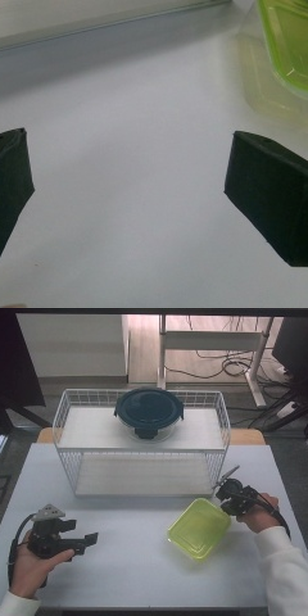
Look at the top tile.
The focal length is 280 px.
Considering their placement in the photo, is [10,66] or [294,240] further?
[10,66]

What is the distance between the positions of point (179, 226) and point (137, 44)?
177mm

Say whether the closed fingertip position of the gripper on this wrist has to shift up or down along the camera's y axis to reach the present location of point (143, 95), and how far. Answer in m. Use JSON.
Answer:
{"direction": "up", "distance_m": 0.053}

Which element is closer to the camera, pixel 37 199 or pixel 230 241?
pixel 37 199

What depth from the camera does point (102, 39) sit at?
25.6cm

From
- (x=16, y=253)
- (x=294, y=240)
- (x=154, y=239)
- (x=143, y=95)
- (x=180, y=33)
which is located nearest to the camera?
(x=294, y=240)

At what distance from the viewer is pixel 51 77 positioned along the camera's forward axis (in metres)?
0.21

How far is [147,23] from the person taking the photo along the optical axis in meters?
0.29

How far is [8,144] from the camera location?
84 mm

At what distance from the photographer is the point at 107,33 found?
0.26 meters

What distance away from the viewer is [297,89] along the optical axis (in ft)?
0.82

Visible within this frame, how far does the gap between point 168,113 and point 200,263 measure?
0.12 m

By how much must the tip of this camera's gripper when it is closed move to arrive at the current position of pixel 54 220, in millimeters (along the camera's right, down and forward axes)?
(-53, 39, 52)

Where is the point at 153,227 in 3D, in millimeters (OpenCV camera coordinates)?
(-1, 49, 188)

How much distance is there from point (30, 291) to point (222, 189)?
0.15 meters

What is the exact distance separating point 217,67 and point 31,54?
187 millimetres

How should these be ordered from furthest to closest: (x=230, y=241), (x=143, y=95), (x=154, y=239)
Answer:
(x=143, y=95)
(x=230, y=241)
(x=154, y=239)

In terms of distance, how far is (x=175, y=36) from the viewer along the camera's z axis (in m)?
0.30

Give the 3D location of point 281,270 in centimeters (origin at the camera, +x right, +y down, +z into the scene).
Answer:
(8.9, 8.3, 21.3)

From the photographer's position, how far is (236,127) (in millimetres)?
270

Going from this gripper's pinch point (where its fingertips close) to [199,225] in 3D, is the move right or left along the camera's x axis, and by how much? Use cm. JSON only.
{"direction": "right", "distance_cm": 3.9}

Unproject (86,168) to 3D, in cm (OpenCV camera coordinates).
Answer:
(-4.7, 1.0, 18.9)

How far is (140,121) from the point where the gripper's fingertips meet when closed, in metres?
0.12

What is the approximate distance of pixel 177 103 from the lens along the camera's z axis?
10.03 inches

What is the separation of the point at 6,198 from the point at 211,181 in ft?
0.56

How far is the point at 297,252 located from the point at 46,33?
0.23 meters

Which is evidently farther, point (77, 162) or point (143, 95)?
point (143, 95)
